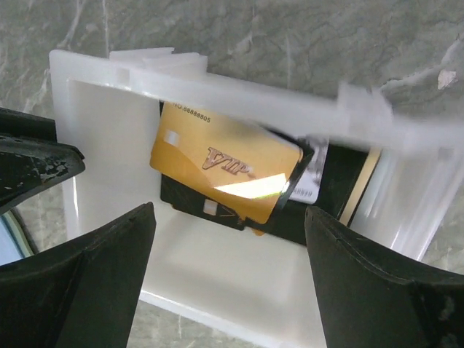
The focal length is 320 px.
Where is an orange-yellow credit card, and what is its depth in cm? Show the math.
Position in the image: (215, 151)
Edges: (159, 127), (285, 189)
Apparent size = √((285 − 159)² + (189 − 127)²) = 140 px
True size ≈ 8.0 cm
Depth = focal length × true size ÷ apparent size = 320 × 8.0 ÷ 140 = 18.3 cm
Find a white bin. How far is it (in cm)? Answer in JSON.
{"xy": [229, 277], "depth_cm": 19.3}
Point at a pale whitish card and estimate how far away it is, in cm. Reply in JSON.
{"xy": [306, 191], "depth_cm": 18.6}
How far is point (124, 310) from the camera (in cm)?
11.1
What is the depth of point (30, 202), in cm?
29.0
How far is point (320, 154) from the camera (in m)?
0.17
